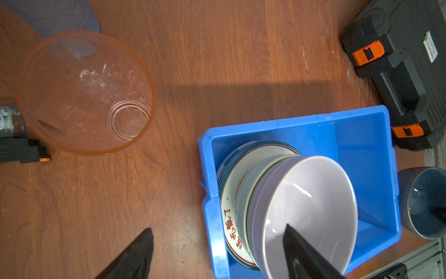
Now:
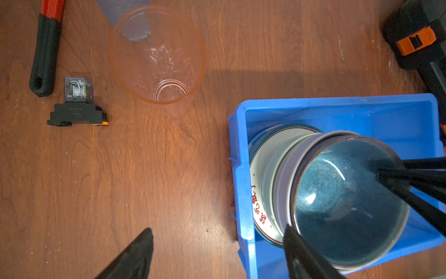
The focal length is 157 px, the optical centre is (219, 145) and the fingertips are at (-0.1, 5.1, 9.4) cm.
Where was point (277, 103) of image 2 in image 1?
[244, 128]
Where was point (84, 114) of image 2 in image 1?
[13, 152]
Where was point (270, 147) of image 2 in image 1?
[243, 167]
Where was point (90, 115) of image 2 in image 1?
[20, 153]
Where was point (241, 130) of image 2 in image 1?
[207, 162]
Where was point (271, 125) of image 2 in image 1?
[243, 141]
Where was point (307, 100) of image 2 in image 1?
[275, 121]
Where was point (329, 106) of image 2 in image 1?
[297, 125]
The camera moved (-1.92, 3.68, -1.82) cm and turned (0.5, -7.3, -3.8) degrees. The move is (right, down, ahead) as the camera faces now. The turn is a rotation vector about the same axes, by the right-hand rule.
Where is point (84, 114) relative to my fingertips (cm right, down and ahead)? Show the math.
Match in image 1: (13, 152)
Lens distortion: small, but non-square pixels can throw off triangulation
Depth by eye: about 23.2 cm
Right of the camera: about -19.9 cm
Down from the camera: about -4.3 cm
Offset = (right, down, depth) - fingertips = (-19.9, -4.3, 23.2) - (-0.1, 5.1, 9.4) = (-19.8, -9.4, 13.8) cm
Between the fingers? no
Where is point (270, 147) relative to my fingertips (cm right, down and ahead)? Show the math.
Match in image 1: (243, 167)
Lens distortion: small
Corrected for the turn = (243, 167) rotated by (-0.5, 7.3, 3.8) degrees = (262, 171)
Disparity in y = 171 - 147 = 24 px
Pixels from centre = 171 - 145 = 26 px
Depth = (focal length * move down - pixels from centre * move ahead) / disparity = (157 * 3.68 - 26 * (-1.82)) / 24 = (577.76 - (-47.32)) / 24 = 625.08 / 24 = 26.0 cm
Right of the camera = (x - centre x) * depth / focal length = (270 - 219) * 26.0 / 157 = 8.4 cm
Down from the camera = (y - centre y) * depth / focal length = (147 - 145) * 26.0 / 157 = 0.3 cm
Offset = (right, down, depth) - fingertips = (8.4, 0.3, 26.0) - (-0.1, 5.1, 9.4) = (8.5, -4.8, 16.6) cm
Between the fingers? no
